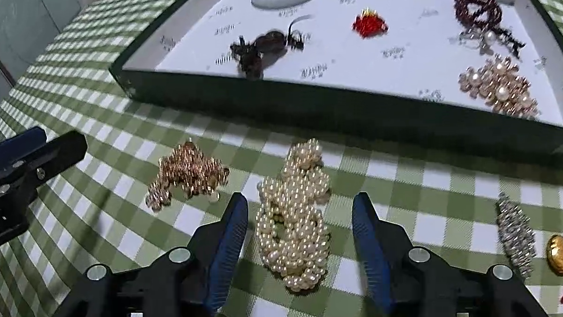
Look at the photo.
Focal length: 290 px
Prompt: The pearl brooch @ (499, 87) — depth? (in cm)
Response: 14.9 centimeters

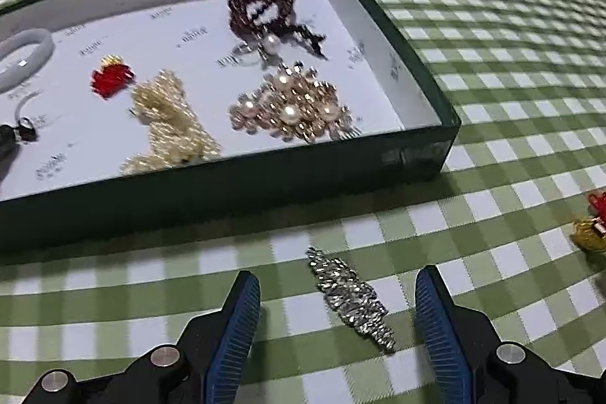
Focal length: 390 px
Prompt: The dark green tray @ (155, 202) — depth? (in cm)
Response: 13.1 centimeters

